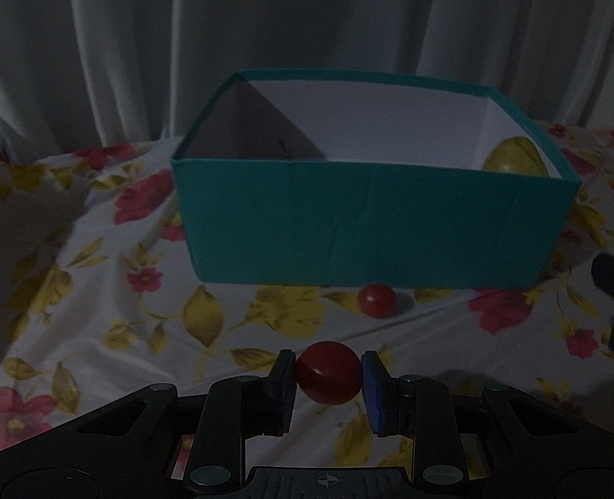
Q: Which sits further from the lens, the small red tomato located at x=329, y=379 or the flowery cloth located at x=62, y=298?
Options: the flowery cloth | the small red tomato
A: the flowery cloth
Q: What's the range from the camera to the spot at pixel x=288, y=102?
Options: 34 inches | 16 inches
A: 16 inches
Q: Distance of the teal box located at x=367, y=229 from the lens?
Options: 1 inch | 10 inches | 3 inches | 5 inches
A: 10 inches
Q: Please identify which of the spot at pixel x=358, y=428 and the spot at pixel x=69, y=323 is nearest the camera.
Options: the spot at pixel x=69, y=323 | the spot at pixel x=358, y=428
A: the spot at pixel x=358, y=428
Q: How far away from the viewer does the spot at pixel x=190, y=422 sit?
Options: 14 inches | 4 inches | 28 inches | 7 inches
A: 4 inches
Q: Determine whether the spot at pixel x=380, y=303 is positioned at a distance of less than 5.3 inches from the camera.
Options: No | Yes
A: No
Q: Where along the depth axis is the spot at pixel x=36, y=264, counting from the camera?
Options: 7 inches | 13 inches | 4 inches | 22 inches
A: 13 inches
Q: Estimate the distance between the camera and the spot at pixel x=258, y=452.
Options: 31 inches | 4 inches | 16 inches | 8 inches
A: 8 inches
